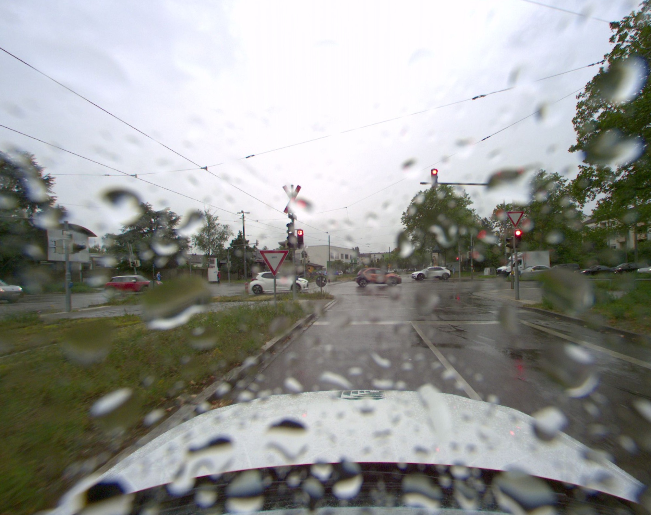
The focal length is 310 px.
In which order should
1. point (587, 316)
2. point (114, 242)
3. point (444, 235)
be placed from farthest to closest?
point (114, 242), point (444, 235), point (587, 316)

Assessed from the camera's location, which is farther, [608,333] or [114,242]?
[114,242]

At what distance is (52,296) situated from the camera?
30.7m

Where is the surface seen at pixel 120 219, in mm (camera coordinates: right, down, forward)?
(-45559, -8229, 76070)

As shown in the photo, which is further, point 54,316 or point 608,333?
point 54,316

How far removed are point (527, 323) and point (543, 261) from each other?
29900mm

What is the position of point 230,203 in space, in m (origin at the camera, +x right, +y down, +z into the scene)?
(-2.55, -1.45, 8.98)

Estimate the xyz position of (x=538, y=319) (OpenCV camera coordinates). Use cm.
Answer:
(615, 174, 845)

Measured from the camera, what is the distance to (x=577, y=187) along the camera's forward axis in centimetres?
1810

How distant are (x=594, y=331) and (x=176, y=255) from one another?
88.7 m

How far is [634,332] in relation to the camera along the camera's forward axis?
6.15m

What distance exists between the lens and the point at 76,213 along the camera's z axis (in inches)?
561

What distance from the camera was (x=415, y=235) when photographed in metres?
54.3

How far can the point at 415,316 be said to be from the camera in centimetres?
948

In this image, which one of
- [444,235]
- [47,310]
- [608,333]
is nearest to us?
[608,333]

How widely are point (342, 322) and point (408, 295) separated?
361 inches

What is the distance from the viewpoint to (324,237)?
9332 mm

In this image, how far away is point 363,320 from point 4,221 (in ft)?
153

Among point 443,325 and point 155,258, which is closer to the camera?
point 443,325

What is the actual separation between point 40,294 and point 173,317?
92.1 feet

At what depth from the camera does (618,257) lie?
174 ft

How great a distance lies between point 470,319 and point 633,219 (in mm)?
44810

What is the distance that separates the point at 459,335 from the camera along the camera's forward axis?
683 centimetres
